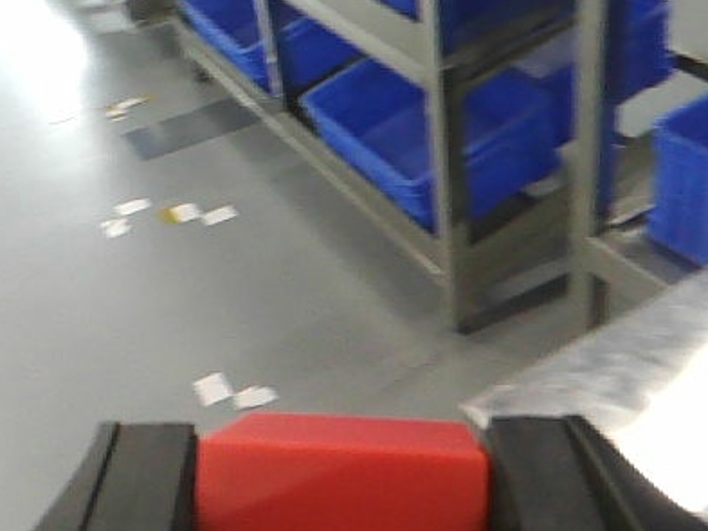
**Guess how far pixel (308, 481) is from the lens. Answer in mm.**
100 mm

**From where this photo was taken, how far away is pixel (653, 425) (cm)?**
44.2 cm

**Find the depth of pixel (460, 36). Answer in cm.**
127.6 cm

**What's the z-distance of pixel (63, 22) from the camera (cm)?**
294.6 cm

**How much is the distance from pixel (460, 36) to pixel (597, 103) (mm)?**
293 mm

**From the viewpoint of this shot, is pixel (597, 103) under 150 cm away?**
Yes

